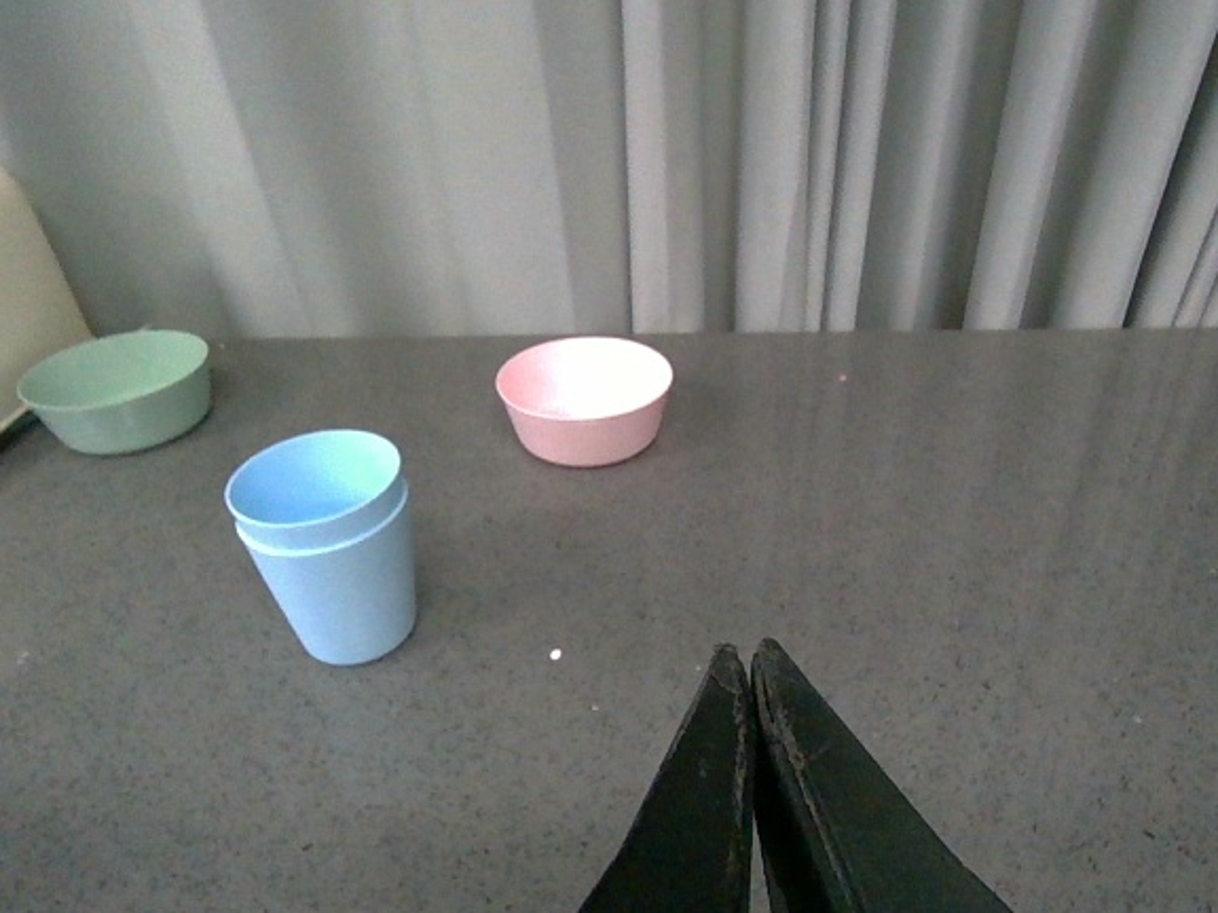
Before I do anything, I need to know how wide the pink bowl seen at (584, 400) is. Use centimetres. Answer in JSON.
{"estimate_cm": 11}
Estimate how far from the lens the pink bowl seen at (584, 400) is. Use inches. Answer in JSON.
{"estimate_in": 25}
